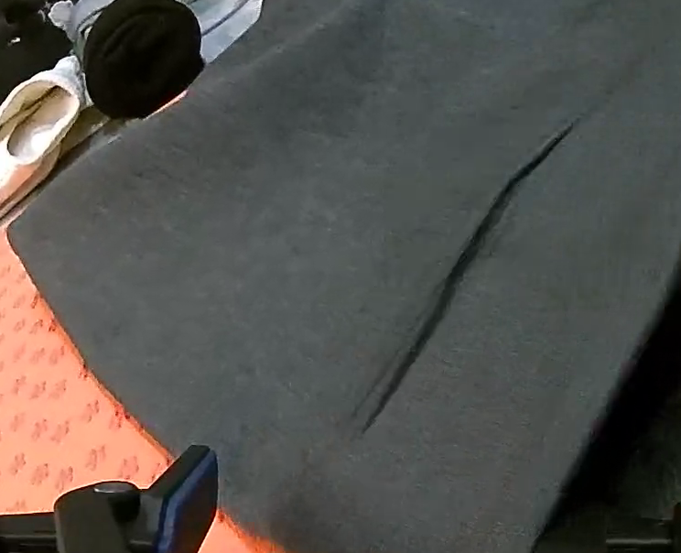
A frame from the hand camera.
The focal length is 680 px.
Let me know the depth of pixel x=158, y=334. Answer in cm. Approximately 24.0 cm
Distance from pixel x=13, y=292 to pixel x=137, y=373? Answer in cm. Approximately 21.6 cm
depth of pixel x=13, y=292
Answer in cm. Approximately 40.1 cm
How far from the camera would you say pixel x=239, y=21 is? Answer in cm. Approximately 58.7 cm
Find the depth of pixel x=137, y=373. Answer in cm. Approximately 23.6 cm
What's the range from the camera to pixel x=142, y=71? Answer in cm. Approximately 49.2 cm
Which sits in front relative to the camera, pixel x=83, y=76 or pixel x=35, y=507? Pixel x=35, y=507
